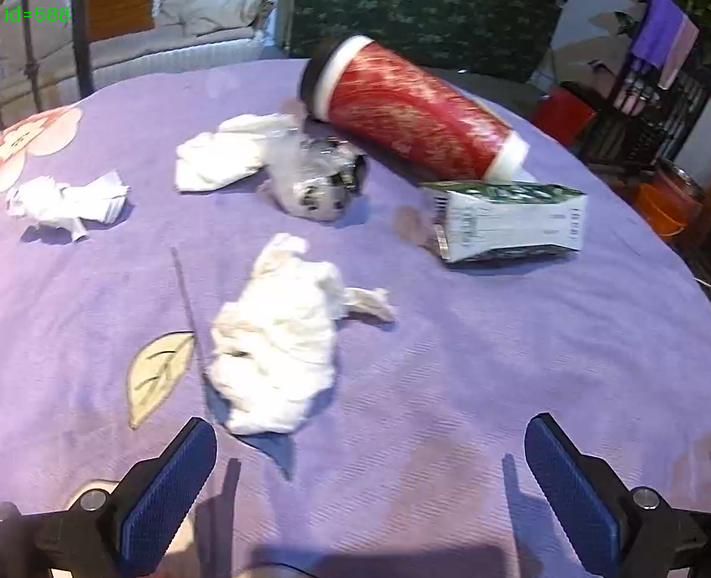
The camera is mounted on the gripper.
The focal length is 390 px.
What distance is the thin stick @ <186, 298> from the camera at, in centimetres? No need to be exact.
19 cm, roughly.
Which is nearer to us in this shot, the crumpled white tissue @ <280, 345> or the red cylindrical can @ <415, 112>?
the crumpled white tissue
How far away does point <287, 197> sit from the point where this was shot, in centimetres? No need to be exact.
Maybe 24 cm.
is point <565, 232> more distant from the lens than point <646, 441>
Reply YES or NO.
YES.
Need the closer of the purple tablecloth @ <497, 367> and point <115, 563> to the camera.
Point <115, 563> is nearer.
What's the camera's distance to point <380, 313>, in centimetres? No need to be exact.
19 cm, roughly.
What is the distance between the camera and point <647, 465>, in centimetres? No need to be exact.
It's roughly 14 cm from the lens.
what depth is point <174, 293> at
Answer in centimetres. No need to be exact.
It's 19 cm away.
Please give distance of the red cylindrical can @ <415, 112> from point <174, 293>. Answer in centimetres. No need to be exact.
That's roughly 21 cm.
